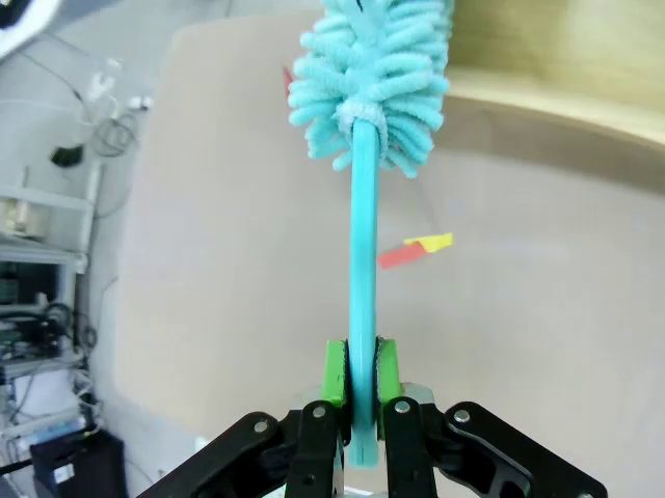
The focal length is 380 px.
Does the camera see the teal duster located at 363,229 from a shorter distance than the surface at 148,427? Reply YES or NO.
YES
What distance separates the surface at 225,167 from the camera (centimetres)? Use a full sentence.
The surface at 225,167 is at a depth of 46.3 cm.
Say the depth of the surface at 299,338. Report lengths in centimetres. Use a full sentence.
Looking through the camera, the surface at 299,338 is about 42.8 cm away.
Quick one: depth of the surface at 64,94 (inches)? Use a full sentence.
The depth of the surface at 64,94 is 72.9 in.
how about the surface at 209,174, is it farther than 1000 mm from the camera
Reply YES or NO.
NO
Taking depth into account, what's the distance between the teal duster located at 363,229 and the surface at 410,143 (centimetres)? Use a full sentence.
The 3D distance between the teal duster located at 363,229 and the surface at 410,143 comes to 4.8 cm.
